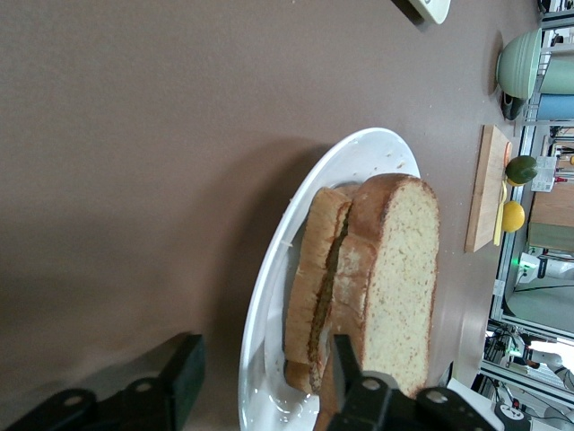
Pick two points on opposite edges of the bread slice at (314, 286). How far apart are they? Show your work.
Physical size: about 1.9 cm
Edge pixels: (294, 283), (331, 289)
Size in pixels = sqrt((331 - 294)^2 + (289 - 283)^2) = 37 px
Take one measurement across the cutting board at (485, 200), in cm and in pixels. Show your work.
Physical size: about 23.3 cm
Edge pixels: (478, 249), (497, 128)
Size in pixels = sqrt((497 - 478)^2 + (249 - 128)^2) = 122 px
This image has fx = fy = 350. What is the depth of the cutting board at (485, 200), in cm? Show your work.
Distance = focal length * physical size / size in pixels = 350 * 23.3 / 122 = 66.8 cm
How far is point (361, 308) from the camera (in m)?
0.154
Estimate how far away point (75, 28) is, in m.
0.103
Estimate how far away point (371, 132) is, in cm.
18.7
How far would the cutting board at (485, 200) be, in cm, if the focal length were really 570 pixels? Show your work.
Distance = focal length * physical size / size in pixels = 570 * 23.3 / 122 = 108.9 cm
